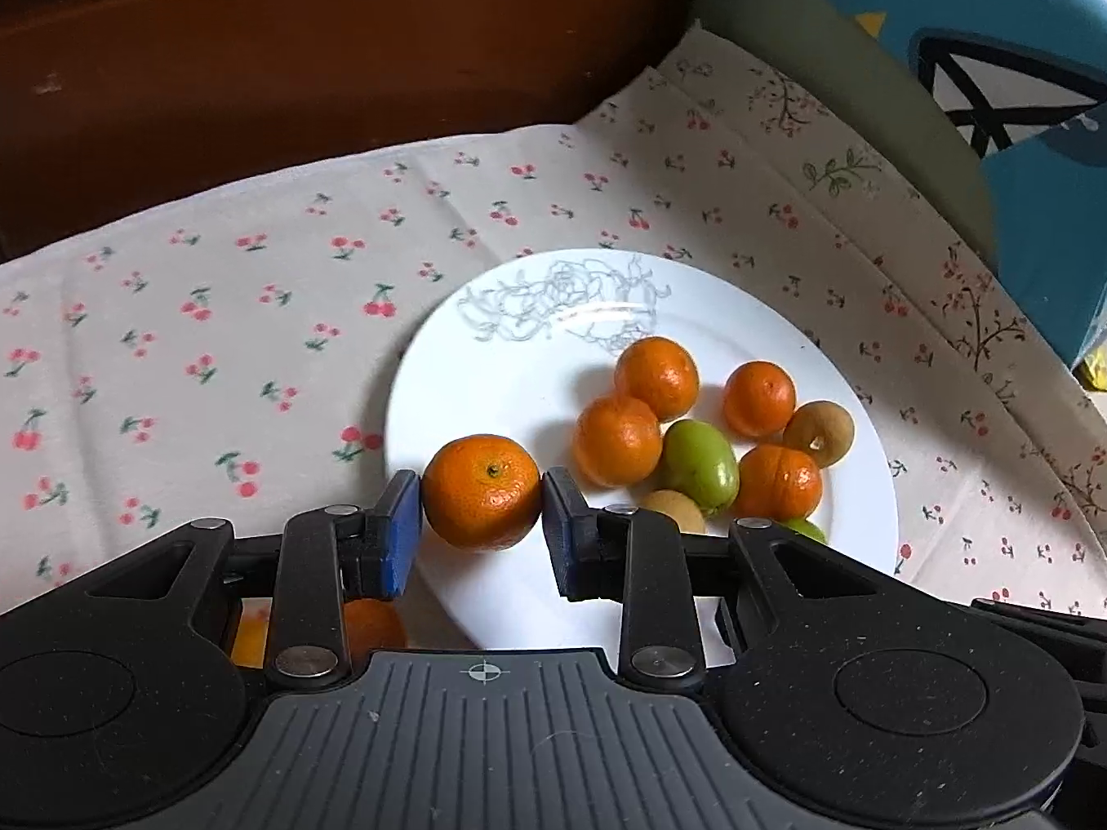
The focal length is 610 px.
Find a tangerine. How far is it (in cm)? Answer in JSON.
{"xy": [481, 493], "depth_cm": 14.0}
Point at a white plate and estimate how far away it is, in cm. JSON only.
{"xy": [508, 360], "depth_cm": 23.6}
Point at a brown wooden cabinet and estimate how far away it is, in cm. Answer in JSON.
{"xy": [322, 44], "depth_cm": 28.6}
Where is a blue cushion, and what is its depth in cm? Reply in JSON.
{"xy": [933, 17], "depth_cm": 21.0}
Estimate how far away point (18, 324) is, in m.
0.211
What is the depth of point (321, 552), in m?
0.086
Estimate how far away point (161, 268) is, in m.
0.245
